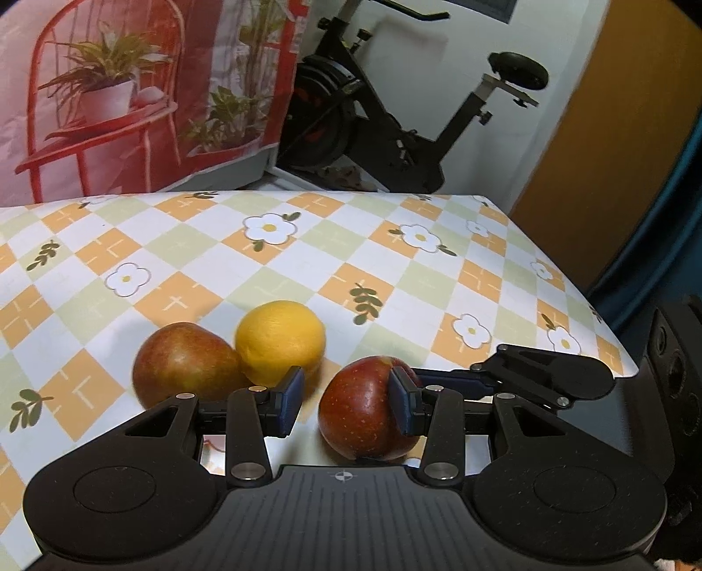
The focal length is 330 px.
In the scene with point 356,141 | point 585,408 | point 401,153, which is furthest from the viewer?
point 356,141

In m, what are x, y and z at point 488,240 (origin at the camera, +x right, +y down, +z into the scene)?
(0.208, -0.082, 0.440)

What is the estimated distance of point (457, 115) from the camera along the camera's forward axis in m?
0.922

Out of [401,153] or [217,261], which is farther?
[401,153]

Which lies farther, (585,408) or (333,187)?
(333,187)

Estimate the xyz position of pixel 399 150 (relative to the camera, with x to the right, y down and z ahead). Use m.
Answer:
(0.189, -0.509, 1.057)

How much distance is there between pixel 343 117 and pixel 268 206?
93.3 cm

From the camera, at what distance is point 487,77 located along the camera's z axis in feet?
2.634

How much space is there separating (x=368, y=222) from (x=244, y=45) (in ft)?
2.633

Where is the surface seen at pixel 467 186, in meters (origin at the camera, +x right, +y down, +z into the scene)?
(0.539, -0.482, 1.312)

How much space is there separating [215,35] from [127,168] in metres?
0.426

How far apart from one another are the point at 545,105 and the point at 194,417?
56.37 inches

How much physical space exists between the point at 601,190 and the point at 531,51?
730 millimetres

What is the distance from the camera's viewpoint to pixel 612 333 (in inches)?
14.49

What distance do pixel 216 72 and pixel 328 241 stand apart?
0.769 m

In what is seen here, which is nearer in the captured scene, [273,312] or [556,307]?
[273,312]

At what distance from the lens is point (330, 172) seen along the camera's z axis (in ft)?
4.503

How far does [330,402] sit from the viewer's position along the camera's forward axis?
0.157 metres

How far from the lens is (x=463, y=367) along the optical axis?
0.877 ft

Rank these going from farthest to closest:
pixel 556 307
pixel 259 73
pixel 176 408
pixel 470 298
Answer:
pixel 259 73
pixel 556 307
pixel 470 298
pixel 176 408

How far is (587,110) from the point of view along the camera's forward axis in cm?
51.2

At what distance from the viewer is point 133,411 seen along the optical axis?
0.568 ft

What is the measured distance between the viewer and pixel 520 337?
31.1cm
